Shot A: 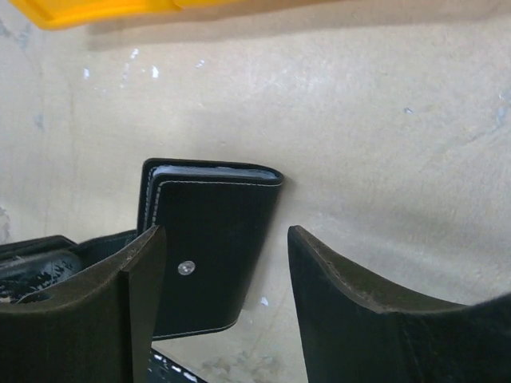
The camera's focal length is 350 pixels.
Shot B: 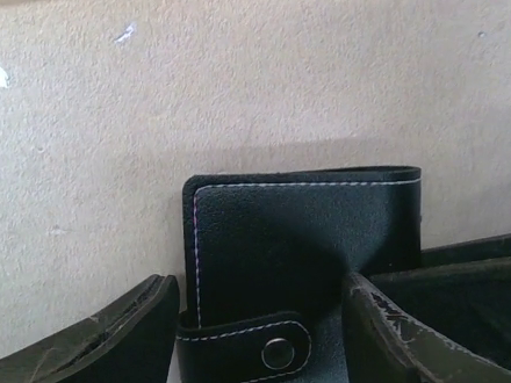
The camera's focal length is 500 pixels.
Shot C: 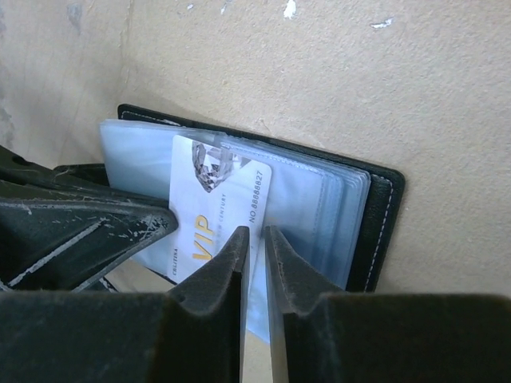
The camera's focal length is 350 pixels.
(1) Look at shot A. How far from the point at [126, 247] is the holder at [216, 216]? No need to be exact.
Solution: Roughly 7 centimetres.
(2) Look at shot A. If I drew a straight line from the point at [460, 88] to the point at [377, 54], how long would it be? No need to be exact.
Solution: Around 4 centimetres.
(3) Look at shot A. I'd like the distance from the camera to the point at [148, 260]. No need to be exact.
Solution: 11 centimetres, roughly.
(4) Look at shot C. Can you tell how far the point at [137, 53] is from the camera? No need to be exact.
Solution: I'd estimate 19 centimetres.
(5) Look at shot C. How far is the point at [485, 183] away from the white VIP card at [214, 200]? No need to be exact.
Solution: It comes to 11 centimetres.
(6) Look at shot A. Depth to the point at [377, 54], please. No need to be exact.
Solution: Somewhere near 16 centimetres.
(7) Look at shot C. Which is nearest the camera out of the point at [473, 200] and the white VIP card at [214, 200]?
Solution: It looks like the point at [473, 200] is nearer.
